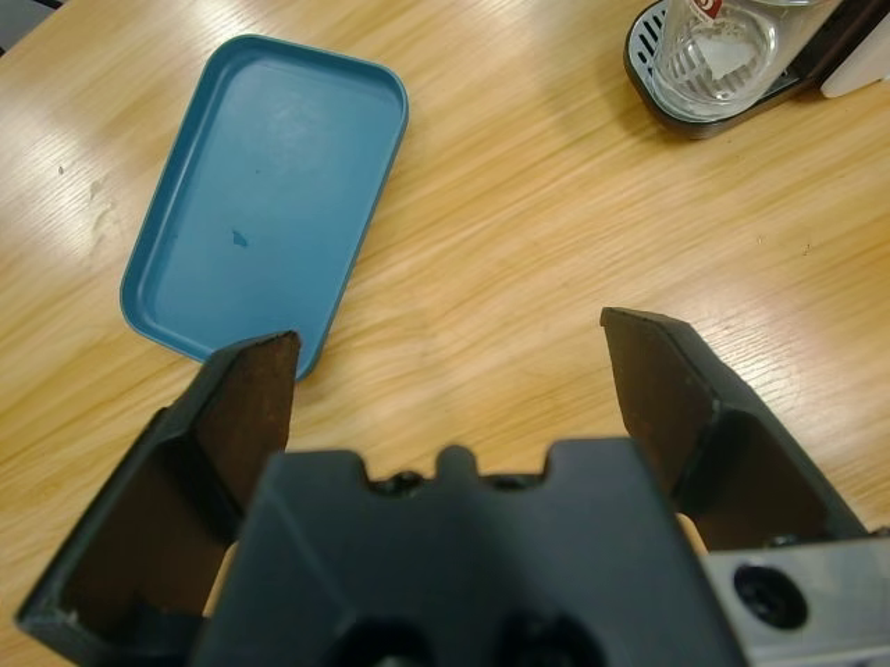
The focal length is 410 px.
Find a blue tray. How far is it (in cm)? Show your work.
Location: (282, 156)
Edges: (205, 357), (321, 52)
Span in the image = √((321 - 205)² + (357 - 52)²) = 326 px
Real span ≈ 23.6 cm
Distance = focal length × real span / span in the image = 410 × 23.6 / 326 = 29.7 cm
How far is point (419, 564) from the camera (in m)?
0.045
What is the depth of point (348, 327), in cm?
29.1
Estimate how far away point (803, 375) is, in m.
0.238
